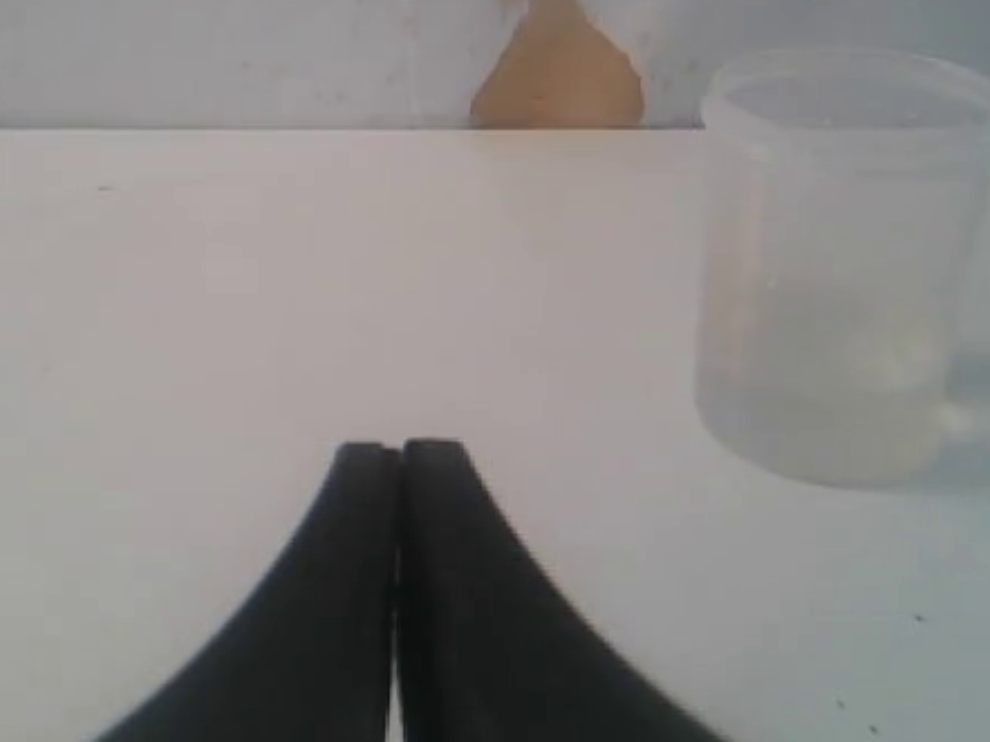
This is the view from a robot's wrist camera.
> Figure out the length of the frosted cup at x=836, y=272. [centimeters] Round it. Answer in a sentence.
End to end, the frosted cup at x=836, y=272 spans about 16 centimetres.
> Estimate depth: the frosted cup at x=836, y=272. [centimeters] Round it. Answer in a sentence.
From where the picture was taken, the frosted cup at x=836, y=272 is about 37 centimetres away.
